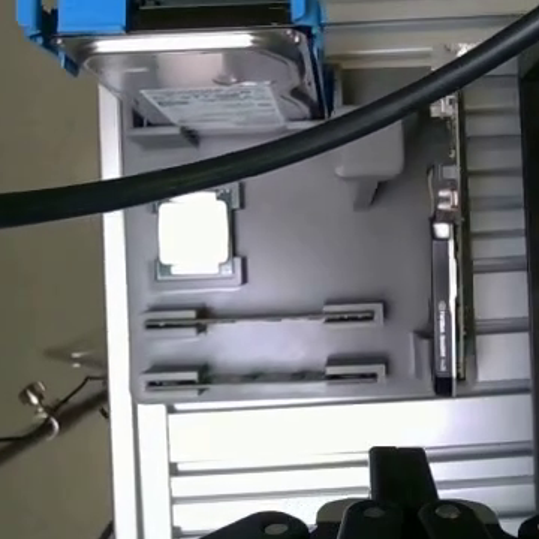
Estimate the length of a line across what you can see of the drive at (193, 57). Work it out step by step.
Physical size ≈ 11.0 cm
Edge pixels: (61, 59), (321, 56)
Apparent size = √((321 - 61)² + (59 - 56)²) = 260 px
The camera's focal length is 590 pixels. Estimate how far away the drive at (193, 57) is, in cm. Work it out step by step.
Distance from the camera = focal length × physical size / apparent size = 590 × 11.0 / 260 = 25.0 cm
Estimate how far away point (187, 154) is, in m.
0.374
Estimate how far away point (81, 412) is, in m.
0.598
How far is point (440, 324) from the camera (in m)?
0.299
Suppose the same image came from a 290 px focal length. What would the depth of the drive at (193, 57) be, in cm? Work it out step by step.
Distance from the camera = focal length × physical size / apparent size = 290 × 11.0 / 260 = 12.3 cm
